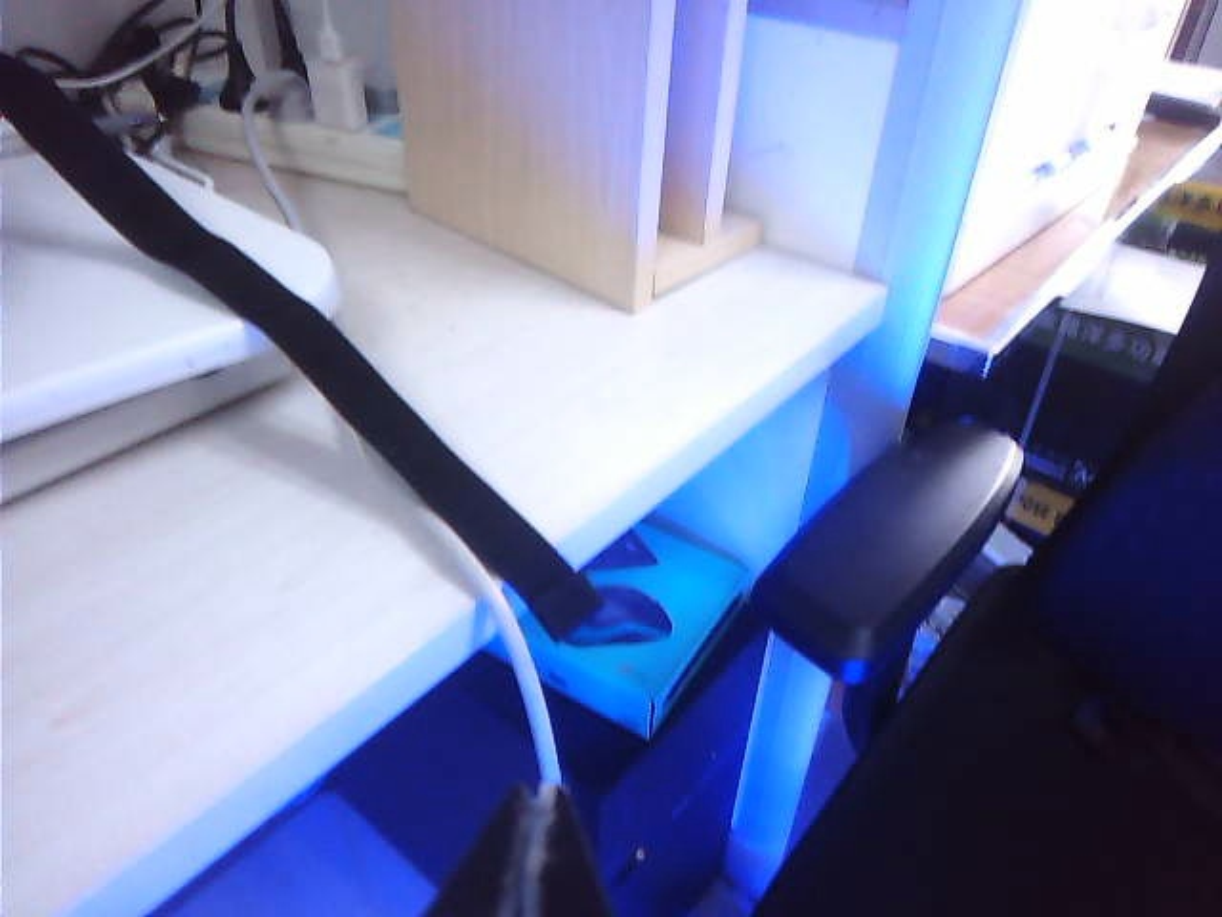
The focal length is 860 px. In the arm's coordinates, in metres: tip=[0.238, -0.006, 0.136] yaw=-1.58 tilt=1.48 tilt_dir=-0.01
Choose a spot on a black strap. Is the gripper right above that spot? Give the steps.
Black strap: at (327, 363)
Going straight down, the gripper lands: below the image
Offset right in the image ≈ -0.105 m
Offset up in the image ≈ 0.241 m
Image right, in the arm's axes = (cos(yaw), sin(yaw)) = (cos(-1.58), sin(-1.58)) = (-0.009, -1.000)
Image up, in the arm's axes = (-sin(yaw), cos(yaw)) = (1.000, -0.009)
Move = offset right × image right + offset up × image up = -0.105 × (-0.009, -1.000) + 0.241 × (1.000, -0.009) = (0.242, 0.103) m
Target = tip + move = (0.238, -0.006) + (0.242, 0.103) = (0.480, 0.097) m
Length of the move = √(0.242² + 0.103²) = 0.263 m
Lined up (within 0.02 m)? 0.263 ≥ 0.02, so no
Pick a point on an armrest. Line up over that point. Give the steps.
Armrest: at (898, 545)
Going straight down, the gripper lands: below the image
Offset right in the image ≈ 0.165 m
Offset up in the image ≈ 0.308 m
Image right, in the arm's axes = (cos(yaw), sin(yaw)) = (cos(-1.58), sin(-1.58)) = (-0.009, -1.000)
Image up, in the arm's axes = (-sin(yaw), cos(yaw)) = (1.000, -0.009)
Move = offset right × image right + offset up × image up = 0.165 × (-0.009, -1.000) + 0.308 × (1.000, -0.009) = (0.307, -0.168) m
Target = tip + move = (0.238, -0.006) + (0.307, -0.168) = (0.545, -0.174) m
Length of the move = √(0.307² + (-0.168)²) = 0.350 m
Lined up before the move (within 0.02 m)? 0.350 ≥ 0.02, so no
